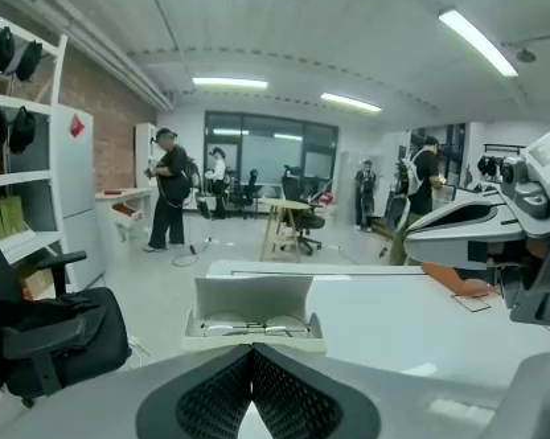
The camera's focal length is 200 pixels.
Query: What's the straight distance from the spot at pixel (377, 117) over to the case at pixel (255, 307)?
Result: 19.3 feet
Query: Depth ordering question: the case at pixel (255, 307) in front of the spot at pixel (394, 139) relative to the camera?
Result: yep
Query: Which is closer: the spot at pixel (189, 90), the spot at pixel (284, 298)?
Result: the spot at pixel (284, 298)
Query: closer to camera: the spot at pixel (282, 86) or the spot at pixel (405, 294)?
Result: the spot at pixel (405, 294)
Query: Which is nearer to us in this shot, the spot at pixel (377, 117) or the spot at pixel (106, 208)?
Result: the spot at pixel (106, 208)
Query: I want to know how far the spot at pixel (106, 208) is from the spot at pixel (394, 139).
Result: 21.1 feet
